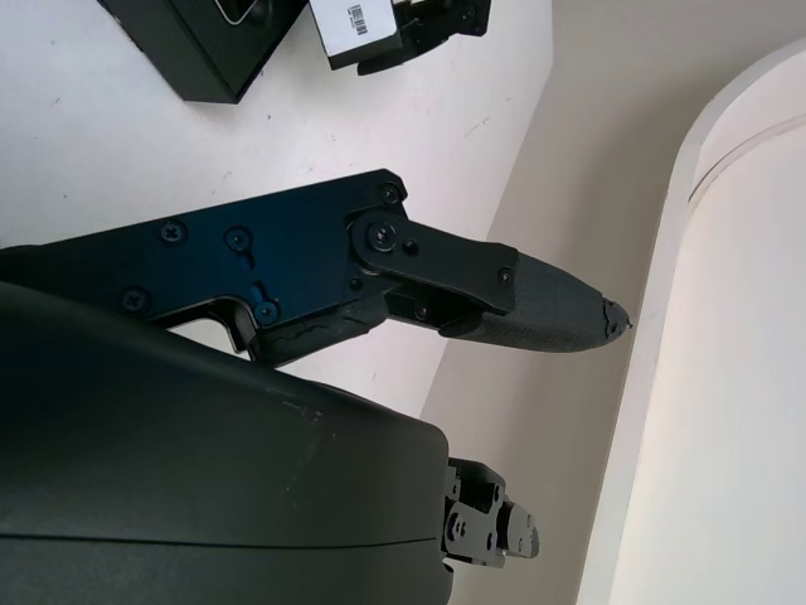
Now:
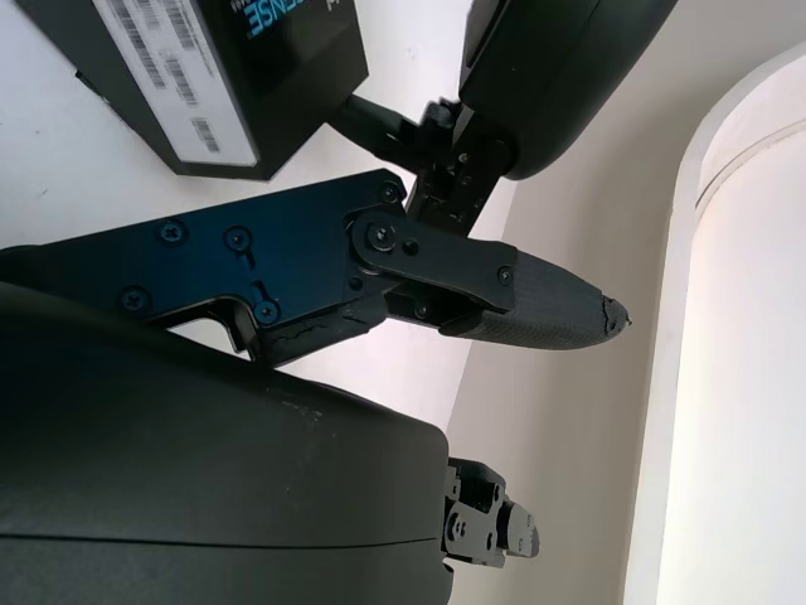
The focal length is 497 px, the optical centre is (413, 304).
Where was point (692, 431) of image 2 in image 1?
[668, 410]
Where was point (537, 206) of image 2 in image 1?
[535, 182]
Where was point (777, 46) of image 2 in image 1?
[787, 37]
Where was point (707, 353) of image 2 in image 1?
[690, 337]
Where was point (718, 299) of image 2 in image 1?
[705, 285]
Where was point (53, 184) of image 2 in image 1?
[62, 95]
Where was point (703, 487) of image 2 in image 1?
[674, 463]
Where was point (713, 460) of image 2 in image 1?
[686, 439]
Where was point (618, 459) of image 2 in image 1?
[595, 432]
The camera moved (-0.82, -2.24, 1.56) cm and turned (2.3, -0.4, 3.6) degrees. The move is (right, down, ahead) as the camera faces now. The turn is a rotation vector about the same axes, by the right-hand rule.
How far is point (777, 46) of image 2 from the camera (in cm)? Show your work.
Match in image 1: (787, 37)
Lens distortion: small
Without the rotation = (787, 37) rotated by (-2.3, 0.4, -3.6) degrees = (768, 38)
Shift in x = 768 - 777 = -9 px, too small to triangulate
Depth by eye ≈ 93.6 cm
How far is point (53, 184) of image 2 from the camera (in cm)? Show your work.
Match in image 1: (62, 95)
Lens distortion: small
Without the rotation = (62, 95) rotated by (-2.3, 0.4, -3.6) degrees = (61, 141)
Shift in y = 141 - 184 = -43 px
Pixels from centre = 141 - 304 = -163 px
Depth = (focal length × move down - pixels from centre × move ahead) / shift = (497 × (-2.24) - (-163) × 1.56) / (-43) = (-1113.28 - (-254.28)) / (-43) = -859 / (-43) = 20.0 cm
